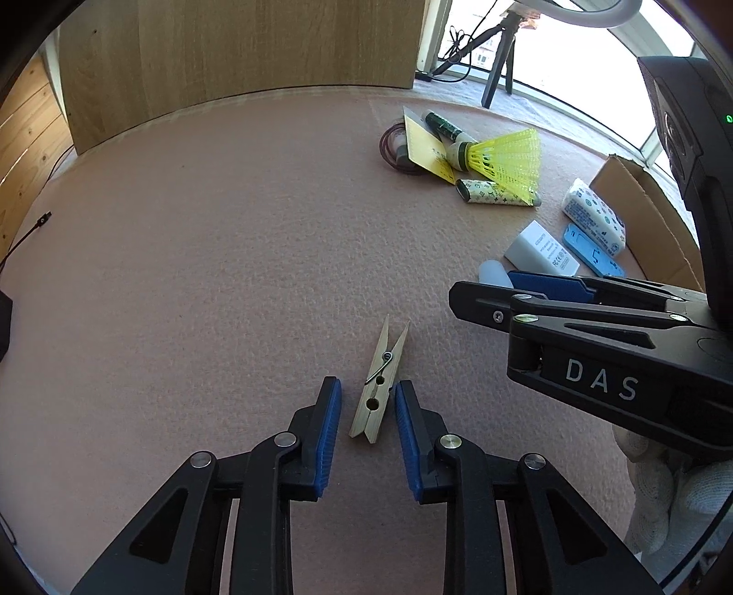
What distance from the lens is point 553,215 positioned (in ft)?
0.681

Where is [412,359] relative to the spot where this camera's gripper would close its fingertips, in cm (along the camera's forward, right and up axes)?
(0.8, 2.3, 1.1)

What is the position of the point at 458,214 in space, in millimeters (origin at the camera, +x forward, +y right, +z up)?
(187, 65, 70)

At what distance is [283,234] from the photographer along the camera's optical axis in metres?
0.163

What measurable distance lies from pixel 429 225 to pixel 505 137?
0.099 metres

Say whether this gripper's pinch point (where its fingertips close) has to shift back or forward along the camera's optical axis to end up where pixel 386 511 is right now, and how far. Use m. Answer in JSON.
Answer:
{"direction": "back", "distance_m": 0.025}

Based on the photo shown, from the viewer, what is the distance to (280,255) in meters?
0.156

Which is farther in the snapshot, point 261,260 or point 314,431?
point 261,260

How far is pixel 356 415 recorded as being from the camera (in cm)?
12.1

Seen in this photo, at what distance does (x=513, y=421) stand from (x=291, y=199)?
194 millimetres

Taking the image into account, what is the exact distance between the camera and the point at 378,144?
21.7 centimetres

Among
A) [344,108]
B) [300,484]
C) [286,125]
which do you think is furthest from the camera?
[344,108]

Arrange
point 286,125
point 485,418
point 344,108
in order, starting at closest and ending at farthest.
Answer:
point 485,418
point 286,125
point 344,108

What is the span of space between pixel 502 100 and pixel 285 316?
0.526 meters

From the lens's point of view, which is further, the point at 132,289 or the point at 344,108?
the point at 344,108

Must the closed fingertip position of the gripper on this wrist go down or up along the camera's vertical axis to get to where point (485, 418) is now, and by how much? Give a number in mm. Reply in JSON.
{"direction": "down", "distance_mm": 19}

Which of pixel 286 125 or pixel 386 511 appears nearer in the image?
pixel 386 511

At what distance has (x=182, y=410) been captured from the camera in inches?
4.44

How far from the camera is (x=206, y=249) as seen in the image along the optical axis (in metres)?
0.154

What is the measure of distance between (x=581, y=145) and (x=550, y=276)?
439mm

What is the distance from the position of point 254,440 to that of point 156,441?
0.057 m

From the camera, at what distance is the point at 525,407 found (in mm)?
132

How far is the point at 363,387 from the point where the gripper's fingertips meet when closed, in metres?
0.002

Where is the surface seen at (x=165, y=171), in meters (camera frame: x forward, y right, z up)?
(0.187, -0.189, 0.131)

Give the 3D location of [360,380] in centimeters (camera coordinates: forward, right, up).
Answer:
(13.1, -0.4, -3.2)

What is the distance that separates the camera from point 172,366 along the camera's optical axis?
12.1cm

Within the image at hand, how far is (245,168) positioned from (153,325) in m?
0.140
